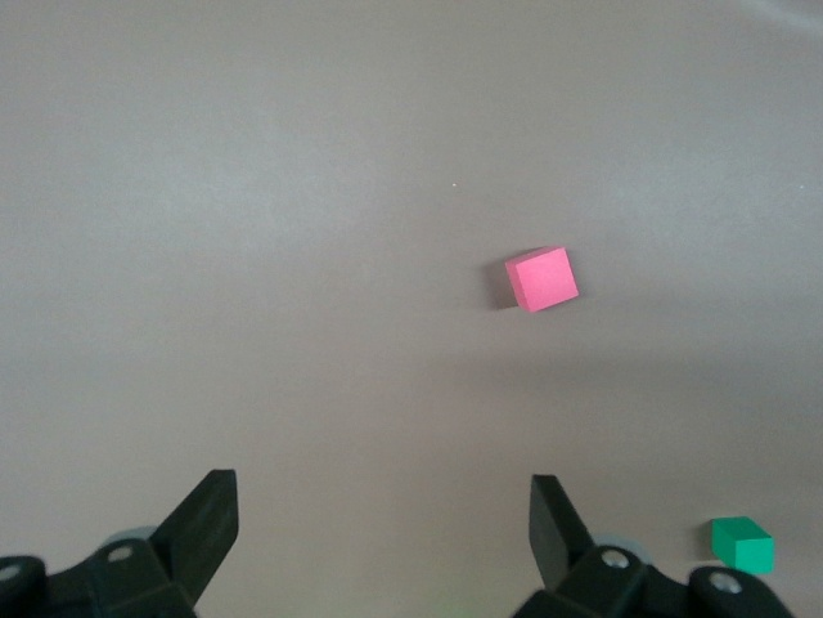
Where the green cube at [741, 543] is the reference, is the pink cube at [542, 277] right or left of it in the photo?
left
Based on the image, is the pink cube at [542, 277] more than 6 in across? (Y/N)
N
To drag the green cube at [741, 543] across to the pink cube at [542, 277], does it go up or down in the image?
up
